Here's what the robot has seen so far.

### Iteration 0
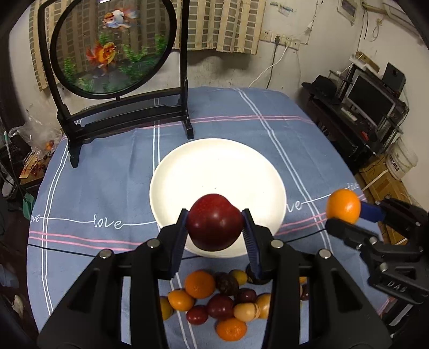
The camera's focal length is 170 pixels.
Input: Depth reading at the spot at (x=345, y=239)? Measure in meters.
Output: 0.092

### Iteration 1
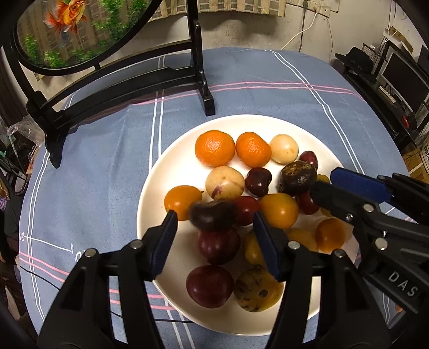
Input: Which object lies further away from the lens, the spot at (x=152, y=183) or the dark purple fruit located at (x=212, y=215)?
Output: spot at (x=152, y=183)
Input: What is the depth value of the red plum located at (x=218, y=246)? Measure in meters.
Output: 0.125
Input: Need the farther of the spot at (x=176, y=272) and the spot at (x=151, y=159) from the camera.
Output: spot at (x=151, y=159)
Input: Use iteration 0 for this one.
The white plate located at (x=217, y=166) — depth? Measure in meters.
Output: 0.355
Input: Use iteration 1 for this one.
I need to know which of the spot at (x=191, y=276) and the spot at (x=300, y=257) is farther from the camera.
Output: spot at (x=191, y=276)
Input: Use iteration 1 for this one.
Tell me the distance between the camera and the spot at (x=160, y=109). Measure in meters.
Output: 0.271
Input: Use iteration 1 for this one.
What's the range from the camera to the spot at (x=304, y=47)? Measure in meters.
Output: 0.703
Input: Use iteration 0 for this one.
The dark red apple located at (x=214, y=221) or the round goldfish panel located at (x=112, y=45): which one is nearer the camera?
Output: dark red apple
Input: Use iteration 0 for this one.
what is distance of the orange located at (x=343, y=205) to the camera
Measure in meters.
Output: 0.106
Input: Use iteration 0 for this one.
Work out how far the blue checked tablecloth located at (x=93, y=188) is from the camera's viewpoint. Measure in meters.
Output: 0.294
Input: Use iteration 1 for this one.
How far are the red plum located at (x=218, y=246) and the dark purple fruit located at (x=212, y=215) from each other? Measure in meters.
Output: 0.030
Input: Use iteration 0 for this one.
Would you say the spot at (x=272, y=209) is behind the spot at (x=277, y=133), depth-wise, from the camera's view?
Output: No
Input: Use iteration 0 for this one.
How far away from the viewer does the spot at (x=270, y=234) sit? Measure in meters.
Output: 0.086
